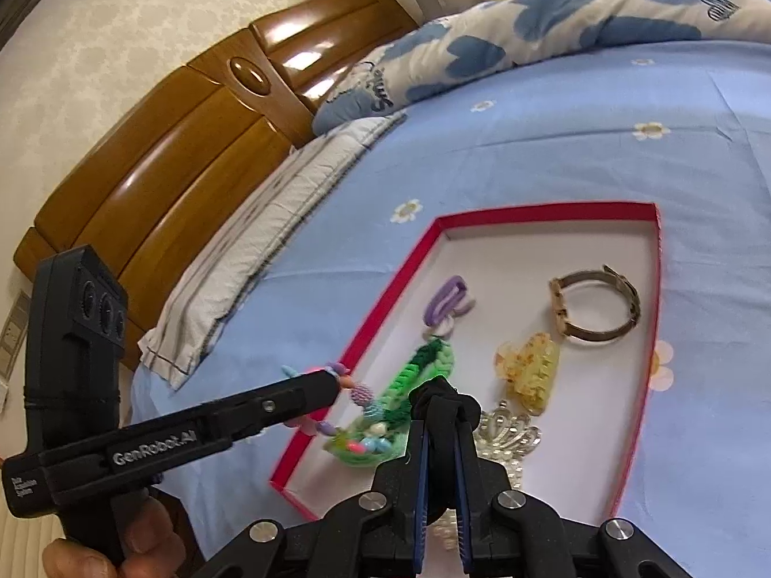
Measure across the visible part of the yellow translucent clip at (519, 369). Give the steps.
Real size ≈ 3.6 cm
Endpoints: (495, 364), (555, 377)
Apparent size = √((555 − 495)² + (377 − 364)²) = 61 px
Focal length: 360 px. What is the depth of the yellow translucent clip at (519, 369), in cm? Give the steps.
Depth = focal length × real size / apparent size = 360 × 3.6 / 61 = 21.2 cm
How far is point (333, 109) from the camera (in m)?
0.813
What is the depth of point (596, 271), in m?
0.229
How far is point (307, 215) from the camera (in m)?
0.618
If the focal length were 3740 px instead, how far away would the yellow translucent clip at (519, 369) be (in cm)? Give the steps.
Depth = focal length × real size / apparent size = 3740 × 3.6 / 61 = 220.7 cm
